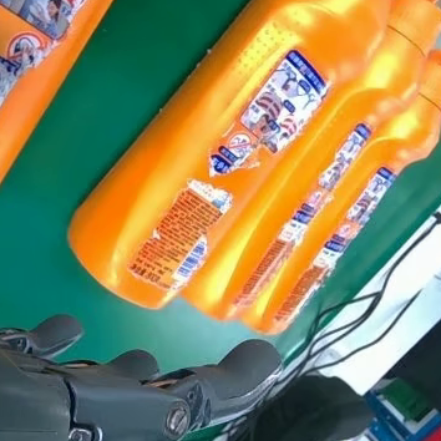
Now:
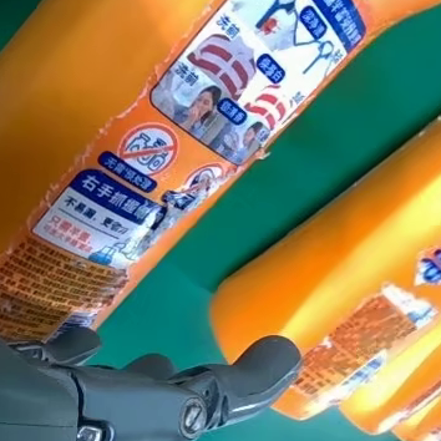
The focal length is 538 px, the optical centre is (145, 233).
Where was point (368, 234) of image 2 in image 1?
[170, 142]
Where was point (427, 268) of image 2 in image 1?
[216, 162]
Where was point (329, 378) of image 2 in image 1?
[166, 265]
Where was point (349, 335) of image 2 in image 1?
[172, 226]
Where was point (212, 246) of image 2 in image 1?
[60, 177]
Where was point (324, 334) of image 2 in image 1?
[153, 228]
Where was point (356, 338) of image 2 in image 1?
[178, 227]
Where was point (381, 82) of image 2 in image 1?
[163, 27]
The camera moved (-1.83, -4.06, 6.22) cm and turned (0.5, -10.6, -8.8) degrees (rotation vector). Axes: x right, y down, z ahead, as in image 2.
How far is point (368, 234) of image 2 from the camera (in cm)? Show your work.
Match in image 1: (170, 142)
Lens distortion: small
Without the rotation = (170, 142) rotated by (-0.5, 10.6, 8.8) degrees = (285, 157)
Shift in x = 285 - 368 = -83 px
Pixels from centre = 285 - 145 = 140 px
Depth = (focal length * move right - pixels from centre * move ahead) / shift = (538 * (-1.83) - 140 * 6.22) / (-83) = (-984.54 - 870.8) / (-83) = -1855.34 / (-83) = 22.4 cm
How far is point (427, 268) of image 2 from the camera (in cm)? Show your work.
Match in image 1: (216, 162)
Lens distortion: small
Without the rotation = (216, 162) rotated by (-0.5, 10.6, 8.8) degrees = (331, 184)
Shift in x = 331 - 427 = -96 px
Pixels from centre = 331 - 145 = 186 px
Depth = (focal length * move right - pixels from centre * move ahead) / shift = (538 * (-1.83) - 186 * 6.22) / (-96) = (-984.54 - 1156.92) / (-96) = -2141.46 / (-96) = 22.3 cm
